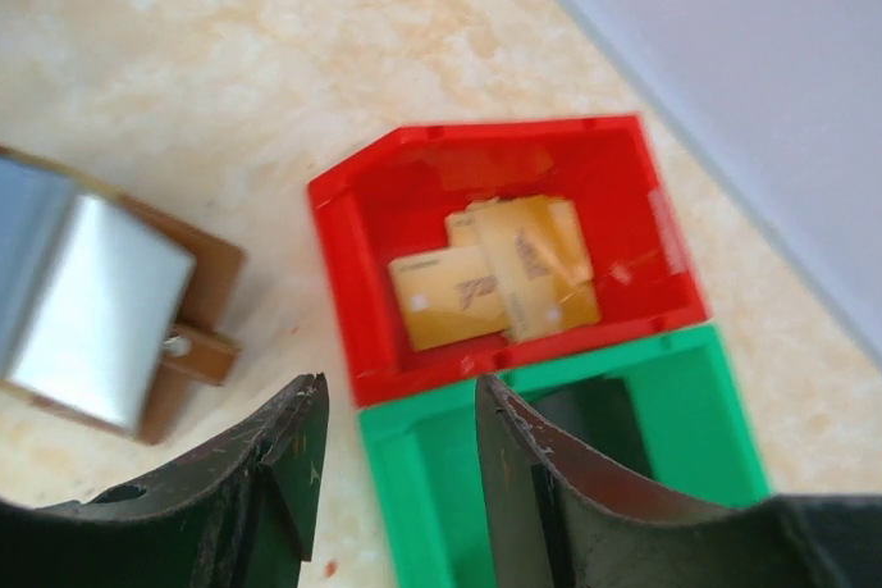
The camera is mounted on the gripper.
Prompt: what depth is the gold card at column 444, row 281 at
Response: 32.1 cm.

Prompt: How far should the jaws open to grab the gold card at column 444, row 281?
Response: 6.0 cm.

